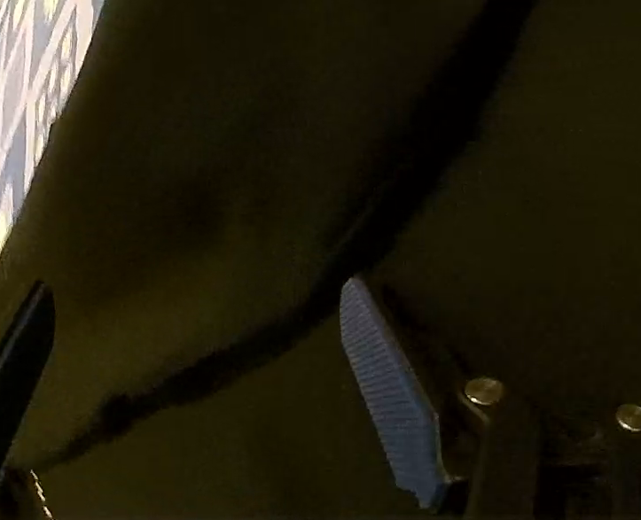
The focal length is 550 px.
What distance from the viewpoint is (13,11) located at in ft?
2.69

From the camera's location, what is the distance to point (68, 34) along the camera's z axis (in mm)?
420

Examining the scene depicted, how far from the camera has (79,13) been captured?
40.3 cm

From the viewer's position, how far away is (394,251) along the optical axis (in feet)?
0.44

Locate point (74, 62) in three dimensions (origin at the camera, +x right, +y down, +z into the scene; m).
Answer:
(-0.196, -0.157, 0.388)

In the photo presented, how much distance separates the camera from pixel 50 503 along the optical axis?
27.9 centimetres

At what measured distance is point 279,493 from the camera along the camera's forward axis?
15.0 cm

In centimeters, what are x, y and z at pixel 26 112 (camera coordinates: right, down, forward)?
(-33.6, -16.4, 54.7)

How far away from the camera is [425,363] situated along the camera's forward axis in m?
0.10

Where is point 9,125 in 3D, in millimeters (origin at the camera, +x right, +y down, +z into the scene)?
(-419, -173, 639)

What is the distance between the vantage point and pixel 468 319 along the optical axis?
0.389 ft

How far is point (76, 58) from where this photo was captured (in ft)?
1.25
